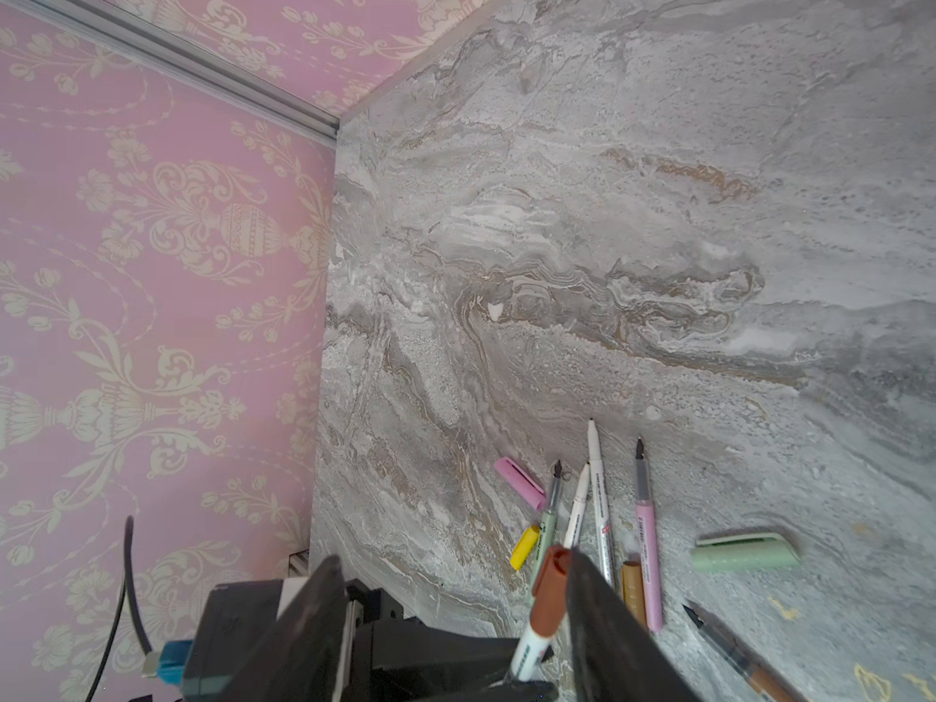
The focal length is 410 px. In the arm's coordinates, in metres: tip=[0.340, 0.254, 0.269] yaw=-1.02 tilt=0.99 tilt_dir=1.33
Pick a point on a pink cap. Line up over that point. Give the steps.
Pink cap: at (516, 476)
Going straight down, the gripper lands at: (734, 475)
Error right in the picture ≈ -0.170 m
Error up in the picture ≈ -0.014 m
Picture right, in the arm's axes = (cos(yaw), sin(yaw)) = (cos(-1.02), sin(-1.02)) = (0.523, -0.852)
Picture up, in the arm's axes = (-sin(yaw), cos(yaw)) = (0.852, 0.523)
Move = error right × picture right + error up × picture up = -0.170 × (0.523, -0.852) + (-0.014) × (0.852, 0.523) = (-0.101, 0.138) m
Goal = tip + move = (0.340, 0.254) + (-0.101, 0.138) = (0.239, 0.392) m
Distance to move = √((-0.101)² + 0.138²) = 0.171 m
Lined up already (within 0.02 m)? 0.171 ≥ 0.02, so no
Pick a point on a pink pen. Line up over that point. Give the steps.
Pink pen: at (646, 514)
Going straight down, the gripper lands at: (734, 475)
Error right in the picture ≈ -0.055 m
Error up in the picture ≈ -0.028 m
Picture right, in the arm's axes = (cos(yaw), sin(yaw)) = (cos(-1.02), sin(-1.02)) = (0.523, -0.852)
Picture up, in the arm's axes = (-sin(yaw), cos(yaw)) = (0.852, 0.523)
Move = error right × picture right + error up × picture up = -0.055 × (0.523, -0.852) + (-0.028) × (0.852, 0.523) = (-0.053, 0.032) m
Goal = tip + move = (0.340, 0.254) + (-0.053, 0.032) = (0.287, 0.286) m
Distance to move = √((-0.053)² + 0.032²) = 0.062 m
Lined up already (within 0.02 m)? 0.062 ≥ 0.02, so no
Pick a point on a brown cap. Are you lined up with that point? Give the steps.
Brown cap: at (548, 611)
Going straight down, the gripper lands at: (734, 475)
Error right in the picture ≈ -0.016 m
Error up in the picture ≈ -0.028 m
Picture right, in the arm's axes = (cos(yaw), sin(yaw)) = (cos(-1.02), sin(-1.02)) = (0.523, -0.852)
Picture up, in the arm's axes = (-sin(yaw), cos(yaw)) = (0.852, 0.523)
Move = error right × picture right + error up × picture up = -0.016 × (0.523, -0.852) + (-0.028) × (0.852, 0.523) = (-0.032, -0.001) m
Goal = tip + move = (0.340, 0.254) + (-0.032, -0.001) = (0.308, 0.253) m
Distance to move = √((-0.032)² + (-0.001)²) = 0.032 m
Lined up (within 0.02 m)? 0.032 ≥ 0.02, so no
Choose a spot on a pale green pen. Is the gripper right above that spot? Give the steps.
Pale green pen: at (556, 481)
Going straight down, the gripper lands at: (734, 475)
Error right in the picture ≈ -0.128 m
Error up in the picture ≈ -0.014 m
Picture right, in the arm's axes = (cos(yaw), sin(yaw)) = (cos(-1.02), sin(-1.02)) = (0.523, -0.852)
Picture up, in the arm's axes = (-sin(yaw), cos(yaw)) = (0.852, 0.523)
Move = error right × picture right + error up × picture up = -0.128 × (0.523, -0.852) + (-0.014) × (0.852, 0.523) = (-0.079, 0.102) m
Goal = tip + move = (0.340, 0.254) + (-0.079, 0.102) = (0.261, 0.356) m
Distance to move = √((-0.079)² + 0.102²) = 0.129 m
Lined up (within 0.02 m)? 0.129 ≥ 0.02, so no
